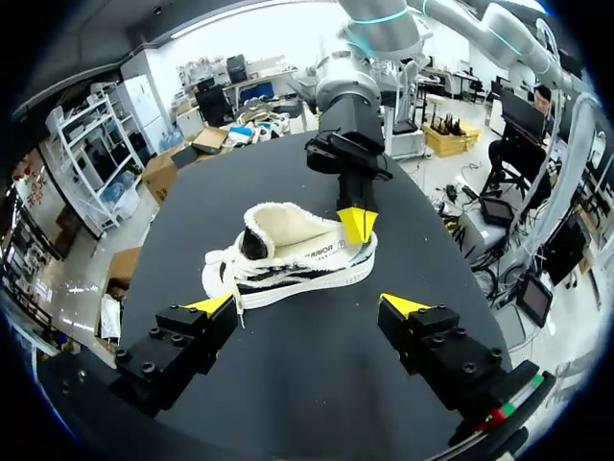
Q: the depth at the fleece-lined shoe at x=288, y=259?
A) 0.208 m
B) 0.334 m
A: A
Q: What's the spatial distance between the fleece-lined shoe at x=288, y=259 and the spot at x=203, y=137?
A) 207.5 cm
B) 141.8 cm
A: B
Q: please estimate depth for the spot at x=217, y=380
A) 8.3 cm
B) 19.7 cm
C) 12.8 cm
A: B
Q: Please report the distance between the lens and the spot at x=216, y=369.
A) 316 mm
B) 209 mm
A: B
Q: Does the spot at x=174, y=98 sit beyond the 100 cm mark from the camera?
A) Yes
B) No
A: A
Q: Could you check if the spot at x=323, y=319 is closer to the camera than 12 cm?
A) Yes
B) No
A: B
